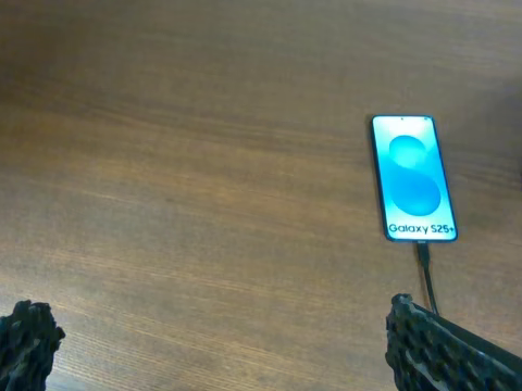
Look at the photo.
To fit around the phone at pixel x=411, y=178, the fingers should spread 3 inches.
